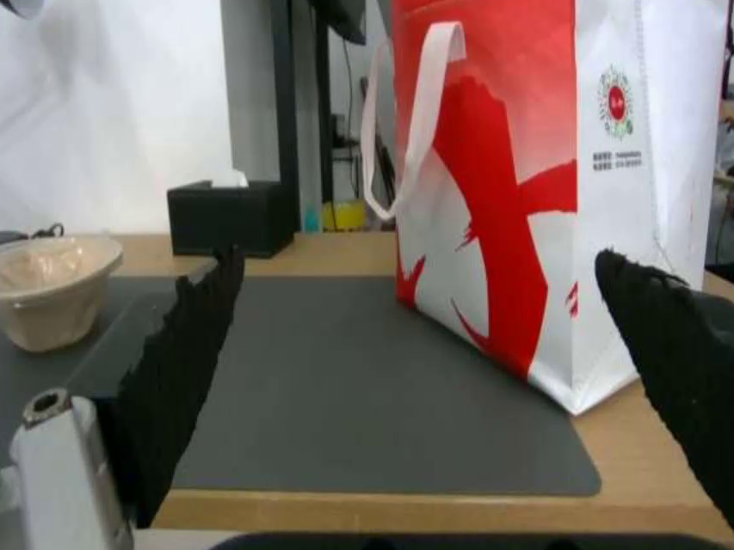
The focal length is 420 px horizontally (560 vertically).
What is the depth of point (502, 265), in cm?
36.7
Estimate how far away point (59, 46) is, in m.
0.899
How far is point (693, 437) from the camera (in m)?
0.092
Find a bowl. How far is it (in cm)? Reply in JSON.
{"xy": [57, 287], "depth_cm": 41.7}
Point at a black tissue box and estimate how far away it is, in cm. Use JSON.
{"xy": [212, 218], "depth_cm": 75.6}
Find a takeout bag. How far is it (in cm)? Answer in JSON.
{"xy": [559, 72], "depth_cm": 32.1}
